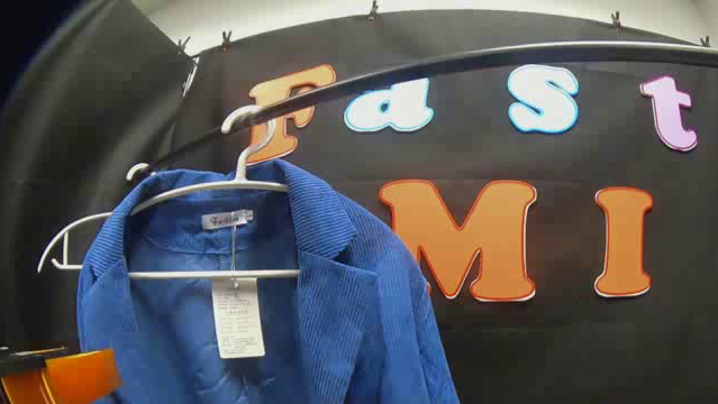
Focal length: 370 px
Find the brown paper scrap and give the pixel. not in the image
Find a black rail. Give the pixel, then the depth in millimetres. (559, 56), 210 mm
